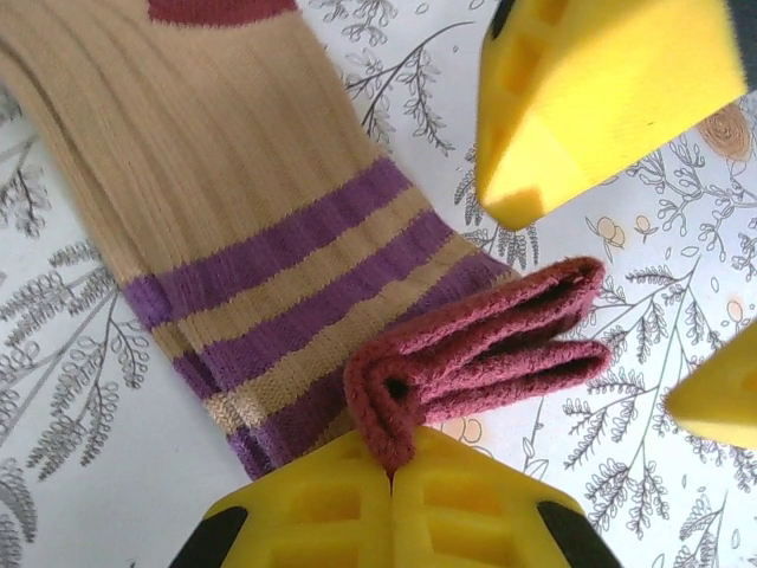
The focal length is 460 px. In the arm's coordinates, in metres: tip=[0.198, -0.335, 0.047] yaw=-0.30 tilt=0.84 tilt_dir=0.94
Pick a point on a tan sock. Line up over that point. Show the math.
Tan sock: at (201, 166)
Where the gripper would land: (351, 451)
Offset right in the picture ≈ -0.045 m
Offset up in the picture ≈ 0.072 m
Picture right, in the arm's axes = (cos(yaw), sin(yaw)) = (cos(-0.30), sin(-0.30)) = (0.955, -0.296)
Picture up, in the arm's axes = (-sin(yaw), cos(yaw)) = (0.296, 0.955)
Move = offset right × picture right + offset up × picture up = -0.045 × (0.955, -0.296) + 0.072 × (0.296, 0.955) = (-0.022, 0.082) m
Target = tip + move = (0.198, -0.335) + (-0.022, 0.082) = (0.176, -0.253) m
Distance to move = √((-0.022)² + 0.082²) = 0.085 m
Already lined up (within 0.02 m)? 0.085 ≥ 0.02, so no
